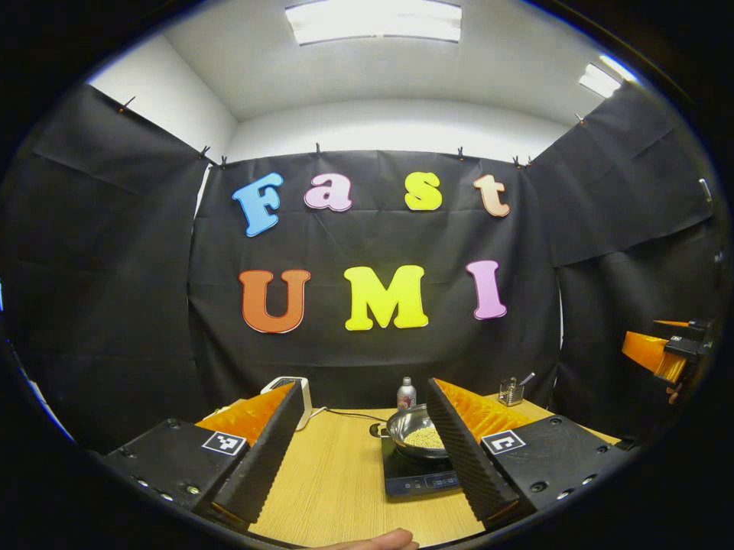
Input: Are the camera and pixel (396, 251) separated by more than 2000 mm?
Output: no
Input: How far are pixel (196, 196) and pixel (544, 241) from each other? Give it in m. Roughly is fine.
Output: about 1.88 m
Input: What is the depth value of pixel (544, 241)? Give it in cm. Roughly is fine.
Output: about 105 cm
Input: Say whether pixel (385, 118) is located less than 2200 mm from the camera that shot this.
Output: yes
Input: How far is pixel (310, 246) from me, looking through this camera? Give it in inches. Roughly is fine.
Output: about 42 in
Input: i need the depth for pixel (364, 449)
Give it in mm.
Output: about 494 mm
